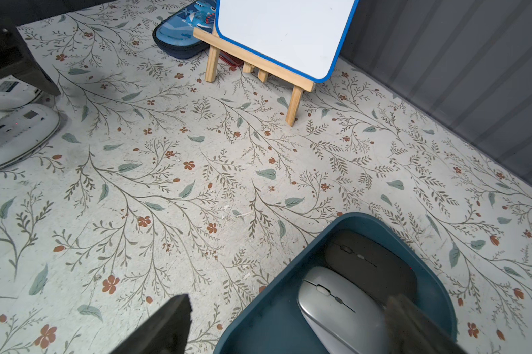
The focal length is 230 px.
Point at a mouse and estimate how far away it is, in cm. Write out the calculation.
Position in the image: (342, 314)
Edges: (320, 340), (374, 301)
Apparent span = sqrt((374 - 320)^2 + (340 - 301)^2) = 67 px
Real span: about 7.2 cm
Depth = focal length * real span / apparent span = 230 * 7.2 / 67 = 24.7 cm
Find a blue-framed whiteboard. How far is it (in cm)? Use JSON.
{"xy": [286, 20], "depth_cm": 33.5}
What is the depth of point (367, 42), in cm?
53.9
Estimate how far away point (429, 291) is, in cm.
26.2
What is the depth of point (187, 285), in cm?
27.5
